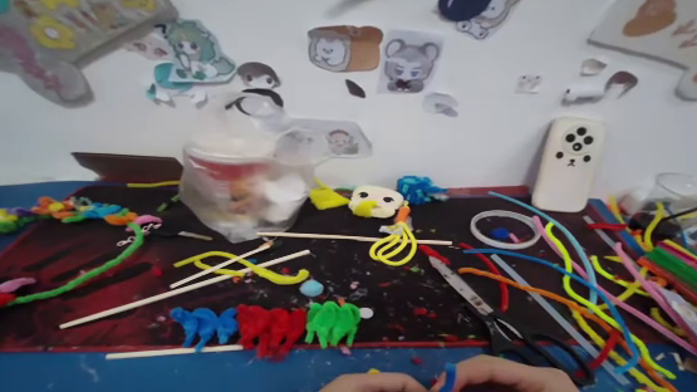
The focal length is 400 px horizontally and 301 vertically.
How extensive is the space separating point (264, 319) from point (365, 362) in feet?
0.331

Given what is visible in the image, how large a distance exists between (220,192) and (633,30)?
511 millimetres

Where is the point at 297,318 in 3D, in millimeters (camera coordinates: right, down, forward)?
(-45, 147, 344)

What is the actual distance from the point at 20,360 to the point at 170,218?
8.71 inches

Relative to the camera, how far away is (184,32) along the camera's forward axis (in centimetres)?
46.6

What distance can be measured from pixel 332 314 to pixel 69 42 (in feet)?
1.524

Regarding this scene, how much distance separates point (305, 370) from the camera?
0.311 m

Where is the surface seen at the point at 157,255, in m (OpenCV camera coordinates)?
(-0.197, 0.083, 0.417)

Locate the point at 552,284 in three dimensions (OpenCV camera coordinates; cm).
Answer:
(22.0, 12.7, 40.4)

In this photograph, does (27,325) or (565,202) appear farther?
(565,202)

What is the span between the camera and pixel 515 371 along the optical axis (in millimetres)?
228

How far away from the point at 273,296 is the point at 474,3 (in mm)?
449

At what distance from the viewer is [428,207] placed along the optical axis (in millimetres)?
552

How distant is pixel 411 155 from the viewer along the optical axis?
581 millimetres

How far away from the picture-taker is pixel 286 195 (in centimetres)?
43.7

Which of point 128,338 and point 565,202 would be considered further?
point 565,202

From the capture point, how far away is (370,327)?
0.348 metres

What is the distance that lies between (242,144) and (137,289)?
0.693 ft

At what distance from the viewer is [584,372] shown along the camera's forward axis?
312 mm

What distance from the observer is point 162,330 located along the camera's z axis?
341 mm
